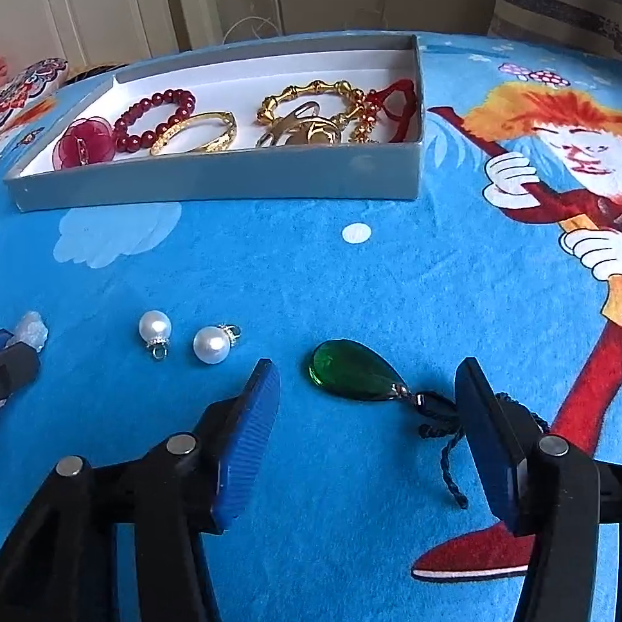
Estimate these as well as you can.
1. Suppose the green teardrop pendant is pushed on its left side, camera view. Does it slide toward the pearl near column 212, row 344?
no
2. Of the green teardrop pendant and the pearl, how many sit further left in the photo than the pearl: none or one?
none
